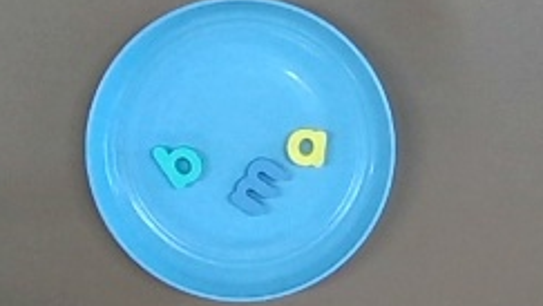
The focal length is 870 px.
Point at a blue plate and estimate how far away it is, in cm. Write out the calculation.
Location: (242, 121)
Opposite edges: (86, 149), (394, 149)
Size in pixels = 394 − 86 = 308 px
Actual size ≈ 19.9 cm
Distance from the camera = focal length × actual size ÷ size in pixels = 870 × 19.9 ÷ 308 = 56.2 cm
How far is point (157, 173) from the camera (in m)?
0.572
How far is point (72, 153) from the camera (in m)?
0.576
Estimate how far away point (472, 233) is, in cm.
58.9
